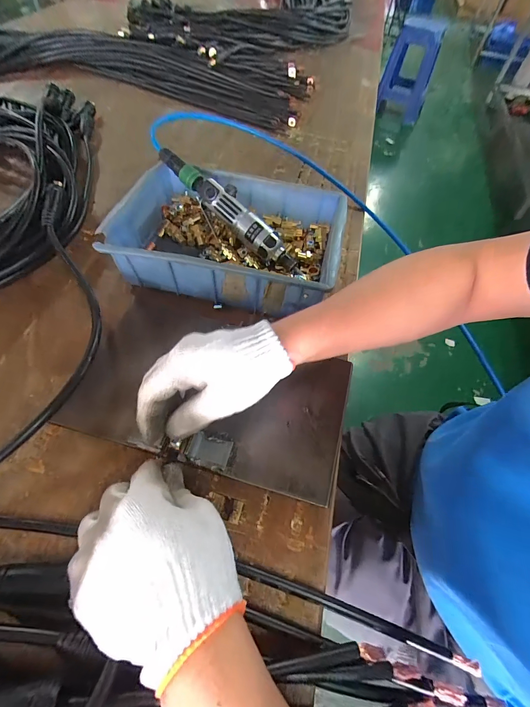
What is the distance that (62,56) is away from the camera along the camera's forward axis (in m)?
0.78

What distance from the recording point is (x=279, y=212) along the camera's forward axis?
506 millimetres

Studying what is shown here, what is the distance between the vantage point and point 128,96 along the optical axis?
0.77 m

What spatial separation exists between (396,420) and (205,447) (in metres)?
0.35

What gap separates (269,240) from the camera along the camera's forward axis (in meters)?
0.44

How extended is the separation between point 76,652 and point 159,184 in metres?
0.54

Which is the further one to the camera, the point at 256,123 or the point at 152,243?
the point at 256,123

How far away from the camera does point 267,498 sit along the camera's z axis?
0.31 m

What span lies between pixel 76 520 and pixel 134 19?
5.051ft

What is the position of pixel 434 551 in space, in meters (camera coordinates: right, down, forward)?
(0.169, 0.198, 0.313)

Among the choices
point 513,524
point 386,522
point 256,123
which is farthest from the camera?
point 256,123

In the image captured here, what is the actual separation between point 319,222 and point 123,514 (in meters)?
0.47

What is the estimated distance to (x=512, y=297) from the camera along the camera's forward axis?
1.010ft

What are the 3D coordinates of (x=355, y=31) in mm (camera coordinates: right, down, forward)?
(353, -1249, 1218)

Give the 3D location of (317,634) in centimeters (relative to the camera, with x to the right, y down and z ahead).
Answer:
(4.3, 23.1, 25.8)

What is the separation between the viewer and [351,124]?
0.75m

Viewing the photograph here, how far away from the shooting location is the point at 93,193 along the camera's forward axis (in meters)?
0.57

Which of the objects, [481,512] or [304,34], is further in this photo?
[304,34]

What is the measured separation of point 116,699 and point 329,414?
26.9cm

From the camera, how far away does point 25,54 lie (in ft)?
2.56

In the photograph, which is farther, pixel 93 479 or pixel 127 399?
pixel 127 399

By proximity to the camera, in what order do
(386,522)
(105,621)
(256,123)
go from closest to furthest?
(105,621)
(386,522)
(256,123)

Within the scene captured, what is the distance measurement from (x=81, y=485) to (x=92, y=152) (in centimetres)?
67.3
